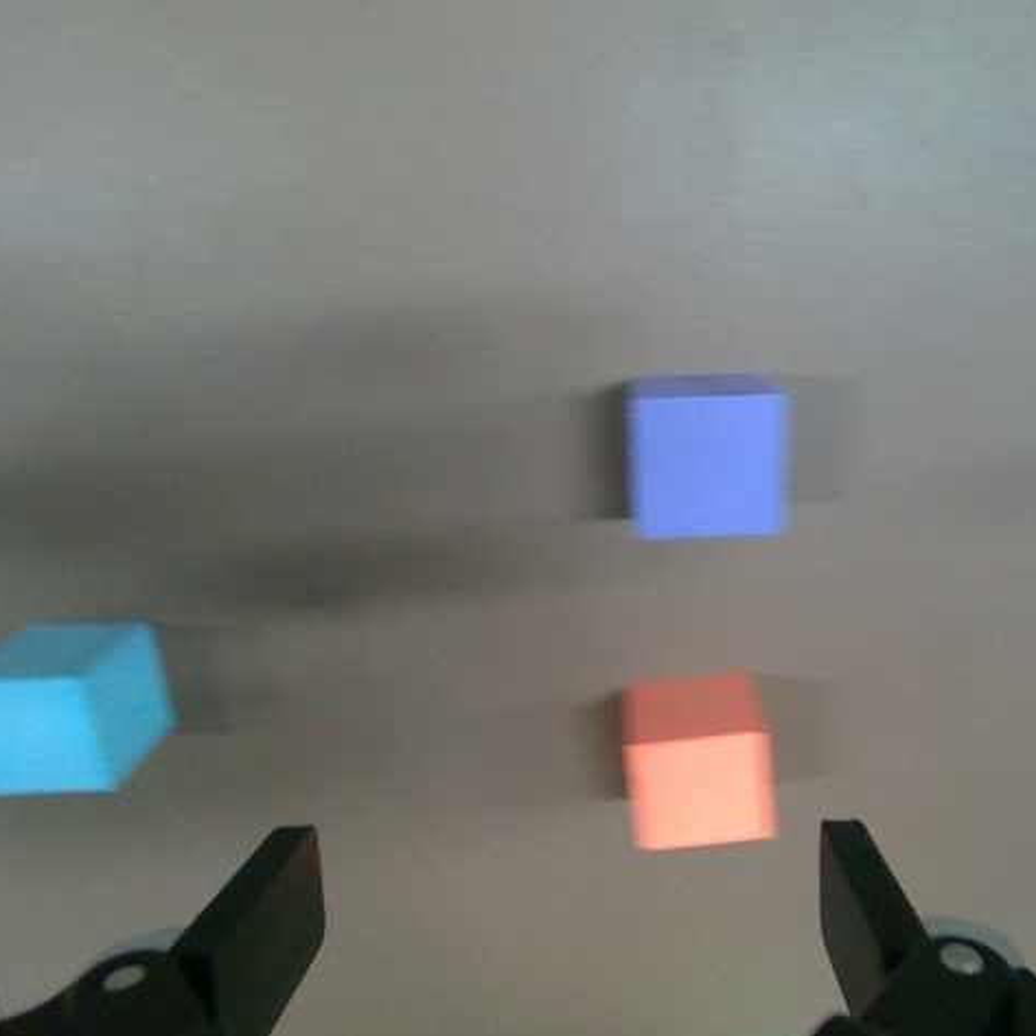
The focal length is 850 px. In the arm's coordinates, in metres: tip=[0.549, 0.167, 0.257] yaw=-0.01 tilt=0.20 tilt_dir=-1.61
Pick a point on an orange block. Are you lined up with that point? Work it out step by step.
Orange block: at (697, 750)
Where the gripper would land: (602, 484)
Gap right in the picture ~ 0.043 m
Gap up in the picture ~ -0.113 m
Picture right, in the arm's axes = (cos(yaw), sin(yaw)) = (cos(-0.01), sin(-0.01)) = (1.000, -0.010)
Picture up, in the arm's axes = (-sin(yaw), cos(yaw)) = (0.010, 1.000)
Move = gap right * picture right + gap up * picture up = 0.043 * (1.000, -0.010) + (-0.113) * (0.010, 1.000) = (0.042, -0.113) m
New position = tip + move = (0.549, 0.167) + (0.042, -0.113) = (0.591, 0.054) m
Length of the move = sqrt(0.042**2 + (-0.113)**2) = 0.121 m
Lined up (within 0.02 m)? 0.121 >= 0.02, so no
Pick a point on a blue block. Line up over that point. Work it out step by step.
Blue block: at (706, 436)
Where the gripper would land: (602, 484)
Gap right in the picture ~ 0.044 m
Gap up in the picture ~ 0.035 m
Picture right, in the arm's axes = (cos(yaw), sin(yaw)) = (cos(-0.01), sin(-0.01)) = (1.000, -0.010)
Picture up, in the arm's axes = (-sin(yaw), cos(yaw)) = (0.010, 1.000)
Move = gap right * picture right + gap up * picture up = 0.044 * (1.000, -0.010) + 0.035 * (0.010, 1.000) = (0.044, 0.035) m
New position = tip + move = (0.549, 0.167) + (0.044, 0.035) = (0.593, 0.202) m
Length of the move = sqrt(0.044**2 + 0.035**2) = 0.056 m
Lined up already (within 0.02 m)? 0.056 >= 0.02, so no
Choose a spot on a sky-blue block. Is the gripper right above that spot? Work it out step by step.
Sky-blue block: at (64, 710)
Where the gripper would land: (602, 484)
Gap right in the picture ~ -0.246 m
Gap up in the picture ~ -0.089 m
Picture right, in the arm's axes = (cos(yaw), sin(yaw)) = (cos(-0.01), sin(-0.01)) = (1.000, -0.010)
Picture up, in the arm's axes = (-sin(yaw), cos(yaw)) = (0.010, 1.000)
Move = gap right * picture right + gap up * picture up = -0.246 * (1.000, -0.010) + (-0.089) * (0.010, 1.000) = (-0.247, -0.087) m
New position = tip + move = (0.549, 0.167) + (-0.247, -0.087) = (0.302, 0.080) m
Length of the move = sqrt((-0.247)**2 + (-0.087)**2) = 0.262 m
Lined up (within 0.02 m)? 0.262 >= 0.02, so no
